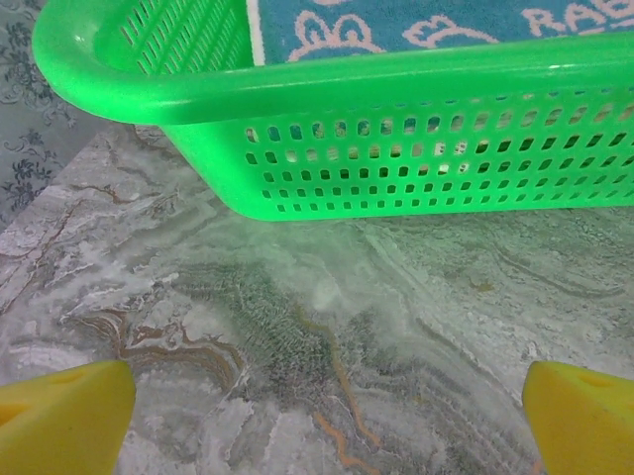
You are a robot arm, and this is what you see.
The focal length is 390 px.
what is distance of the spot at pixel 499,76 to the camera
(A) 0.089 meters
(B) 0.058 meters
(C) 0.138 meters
(A)
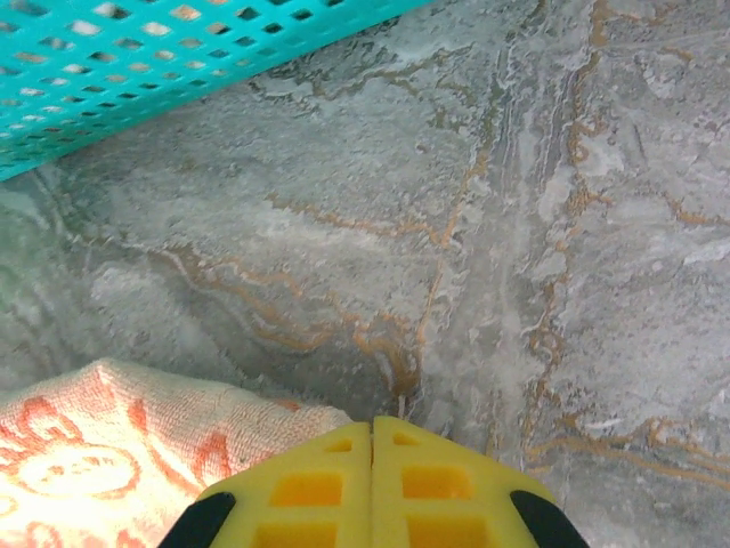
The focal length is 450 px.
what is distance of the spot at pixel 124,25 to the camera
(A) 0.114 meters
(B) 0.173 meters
(A)
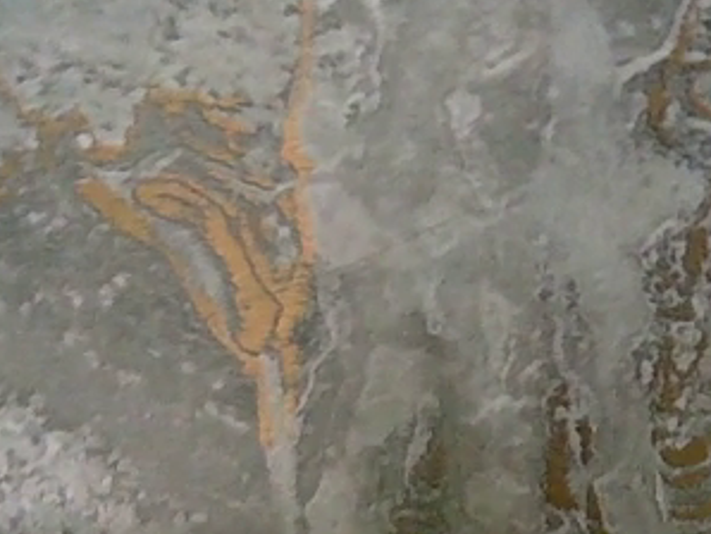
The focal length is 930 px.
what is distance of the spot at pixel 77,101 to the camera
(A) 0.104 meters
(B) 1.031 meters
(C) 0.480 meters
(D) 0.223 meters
(A)
